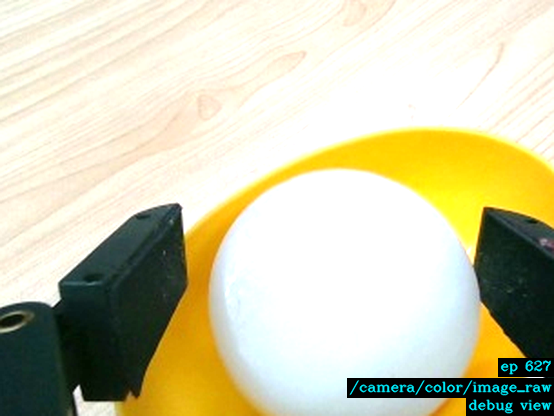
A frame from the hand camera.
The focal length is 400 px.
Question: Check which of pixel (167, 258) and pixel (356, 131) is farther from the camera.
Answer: pixel (356, 131)

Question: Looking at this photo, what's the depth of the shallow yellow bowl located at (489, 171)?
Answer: around 9.7 centimetres

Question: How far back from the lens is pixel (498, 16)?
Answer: around 20.8 centimetres

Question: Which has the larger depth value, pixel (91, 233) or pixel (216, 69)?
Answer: pixel (216, 69)

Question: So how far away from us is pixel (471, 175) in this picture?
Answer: around 9.9 centimetres

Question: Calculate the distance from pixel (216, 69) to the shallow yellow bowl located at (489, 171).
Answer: around 14.5 centimetres

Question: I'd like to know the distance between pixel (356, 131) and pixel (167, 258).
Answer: around 12.2 centimetres

